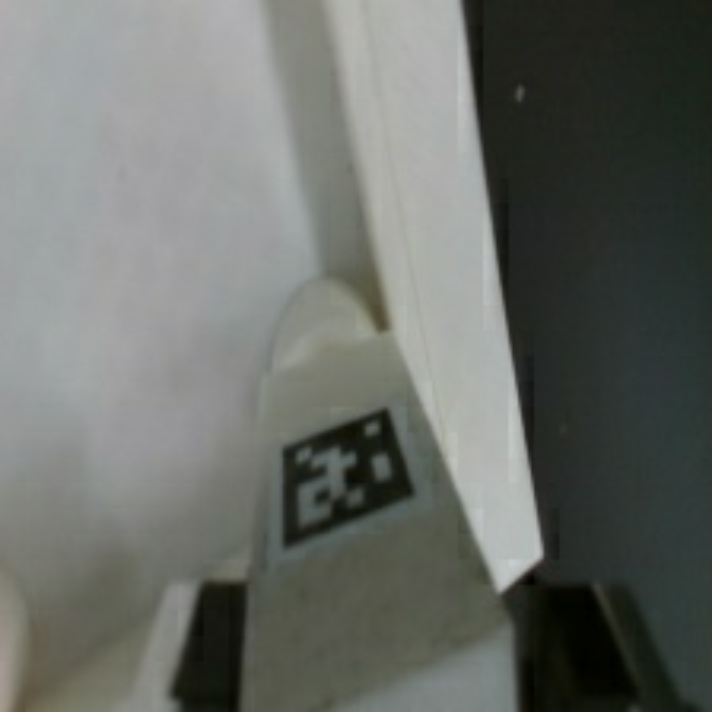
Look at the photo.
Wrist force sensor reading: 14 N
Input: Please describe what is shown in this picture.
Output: A close, blurry view shows a pale gripper part bearing a square black-and-white marker, beside a long white edge with a pale surface on the left and a dark area on the right.
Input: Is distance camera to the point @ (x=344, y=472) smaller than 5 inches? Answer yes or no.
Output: yes
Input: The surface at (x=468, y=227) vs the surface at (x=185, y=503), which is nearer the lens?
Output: surface at (x=468, y=227)
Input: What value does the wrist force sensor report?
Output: The wrist force sensor reports 14 N.
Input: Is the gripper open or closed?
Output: It cannot be determined clearly.
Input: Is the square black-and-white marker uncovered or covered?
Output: Uncovered.
